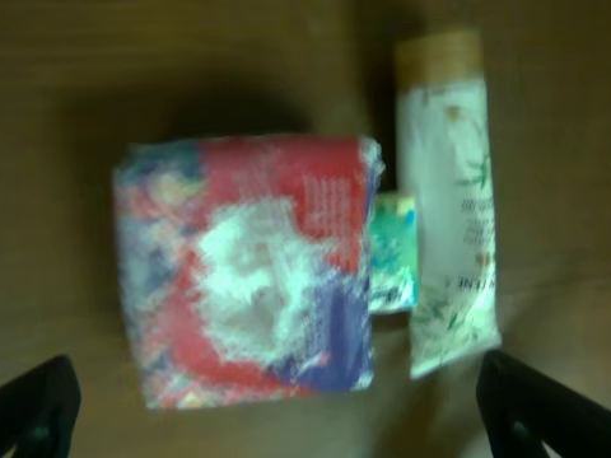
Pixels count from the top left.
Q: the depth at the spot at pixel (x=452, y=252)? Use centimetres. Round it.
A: 25 cm.
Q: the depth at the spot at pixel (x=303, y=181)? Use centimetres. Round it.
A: 19 cm.
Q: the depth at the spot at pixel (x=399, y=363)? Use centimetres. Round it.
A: 31 cm.
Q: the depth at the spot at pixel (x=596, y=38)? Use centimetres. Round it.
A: 31 cm.
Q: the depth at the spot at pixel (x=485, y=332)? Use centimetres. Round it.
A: 28 cm.
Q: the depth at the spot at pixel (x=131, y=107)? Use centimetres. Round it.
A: 22 cm.
